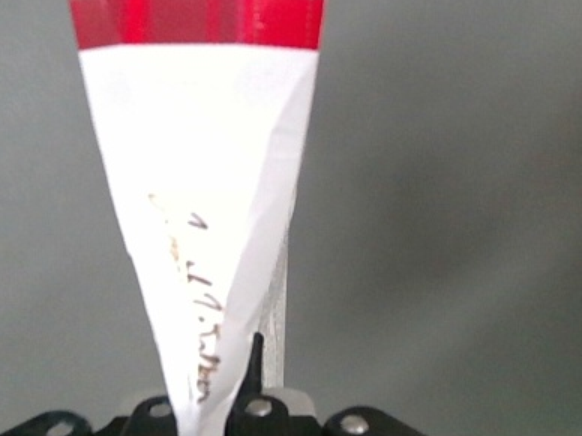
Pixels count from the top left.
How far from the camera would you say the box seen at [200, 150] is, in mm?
Roughly 101 millimetres.
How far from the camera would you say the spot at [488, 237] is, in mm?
Roughly 491 millimetres.
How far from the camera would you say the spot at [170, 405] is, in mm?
Roughly 119 millimetres.
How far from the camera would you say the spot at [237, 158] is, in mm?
Roughly 103 millimetres.
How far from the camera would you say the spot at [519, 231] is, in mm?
Roughly 493 millimetres.
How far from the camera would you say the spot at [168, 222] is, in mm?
Roughly 102 millimetres.
